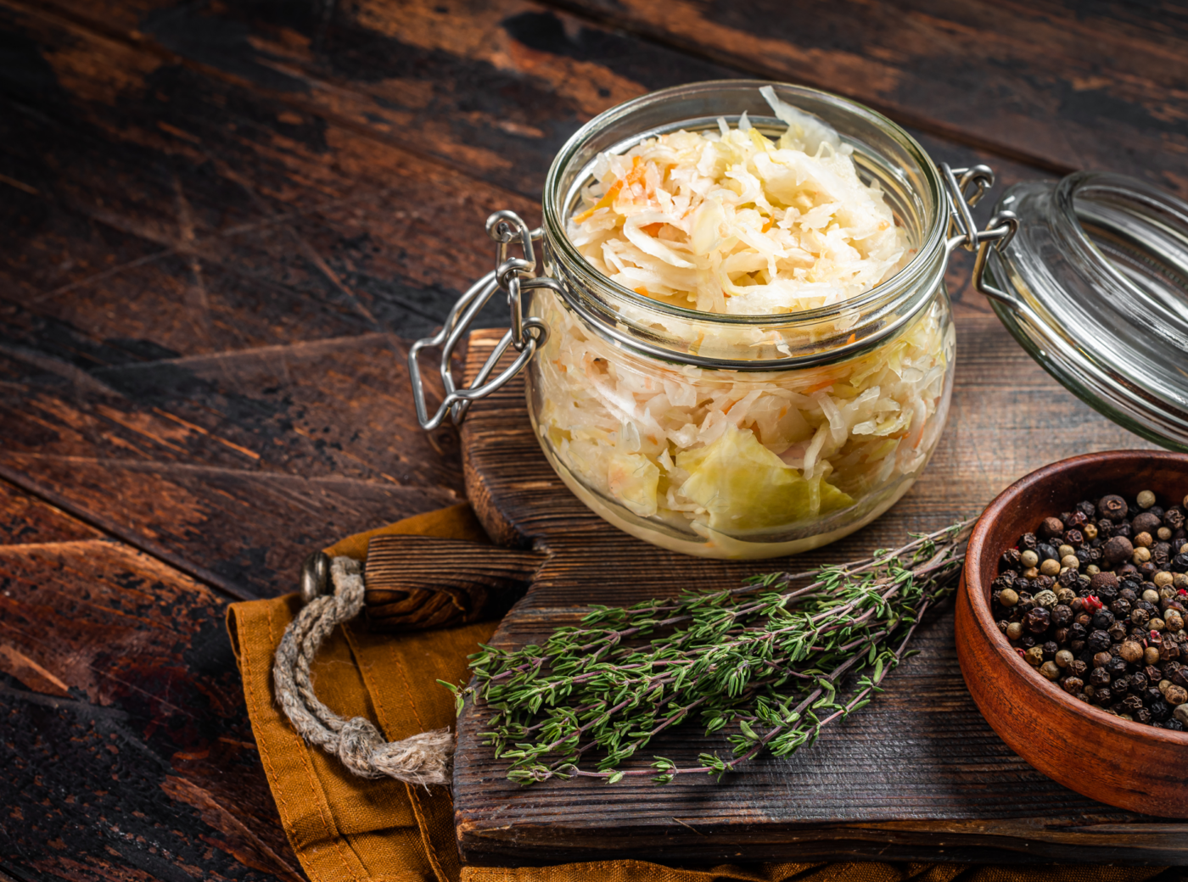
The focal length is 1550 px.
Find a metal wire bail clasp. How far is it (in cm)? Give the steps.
Position in the image: (468, 309)
Edges: (435, 427), (532, 231)
Size in pixels = sqrt((532 - 435)^2 + (427 - 231)^2) = 219 px
Physical size ≈ 5.7 cm
Depth = focal length * physical size / size in pixels = 1550 * 5.7 / 219 = 40.3 cm
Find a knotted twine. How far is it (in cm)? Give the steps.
Position in the image: (324, 721)
Edges: (300, 611), (400, 780)
Size in pixels = sqrt((400 - 300)^2 + (780 - 611)^2) = 196 px
Physical size ≈ 4.9 cm
Depth = focal length * physical size / size in pixels = 1550 * 4.9 / 196 = 38.8 cm
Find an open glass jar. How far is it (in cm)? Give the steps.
Position in the image: (728, 376)
Edges: (419, 399), (952, 323)
Size in pixels = sqrt((952 - 419)^2 + (399 - 323)^2) = 538 px
Physical size ≈ 13.3 cm
Depth = focal length * physical size / size in pixels = 1550 * 13.3 / 538 = 38.3 cm
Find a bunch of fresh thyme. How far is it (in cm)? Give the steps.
Position in the image: (712, 667)
Edges: (487, 731), (950, 588)
Size in pixels = sqrt((950 - 487)^2 + (731 - 588)^2) = 485 px
Physical size ≈ 11.8 cm
Depth = focal length * physical size / size in pixels = 1550 * 11.8 / 485 = 37.7 cm
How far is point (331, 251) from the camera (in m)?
0.53
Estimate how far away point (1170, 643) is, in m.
0.36
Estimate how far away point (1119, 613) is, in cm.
36.6
